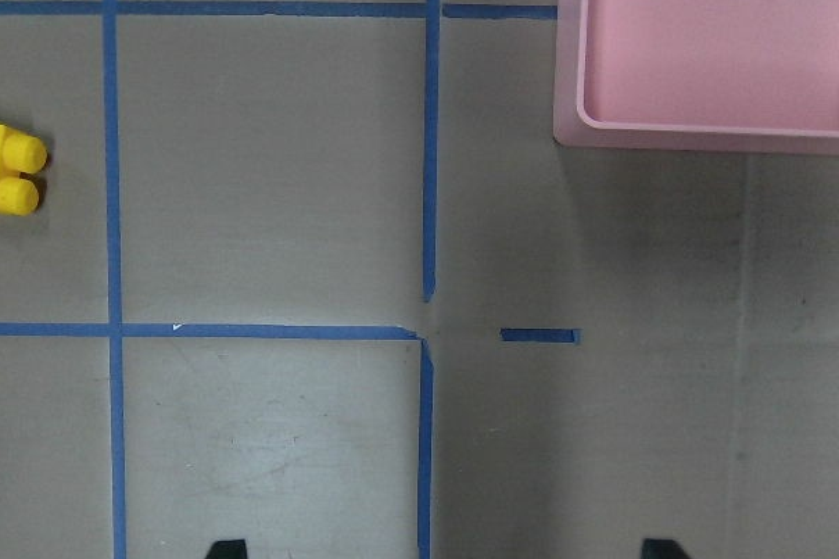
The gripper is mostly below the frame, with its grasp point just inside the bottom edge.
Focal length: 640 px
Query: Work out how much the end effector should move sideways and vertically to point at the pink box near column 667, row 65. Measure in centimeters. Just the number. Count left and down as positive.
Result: -18.2, -20.7
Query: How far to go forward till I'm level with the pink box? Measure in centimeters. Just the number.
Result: 33.9
